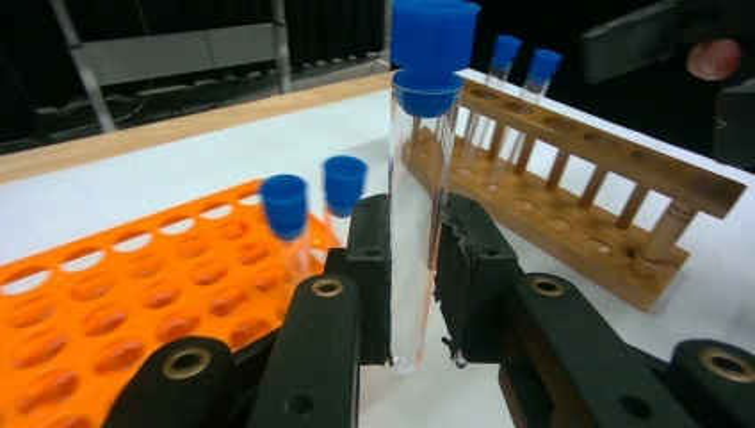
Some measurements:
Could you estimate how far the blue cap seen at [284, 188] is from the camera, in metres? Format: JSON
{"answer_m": 0.131}

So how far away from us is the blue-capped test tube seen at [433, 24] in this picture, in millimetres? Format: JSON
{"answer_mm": 56}

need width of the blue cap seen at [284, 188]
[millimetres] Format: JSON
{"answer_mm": 13}

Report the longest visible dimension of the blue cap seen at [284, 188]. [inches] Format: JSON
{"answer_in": 0.9}

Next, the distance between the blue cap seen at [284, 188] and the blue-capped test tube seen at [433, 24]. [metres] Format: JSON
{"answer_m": 0.087}

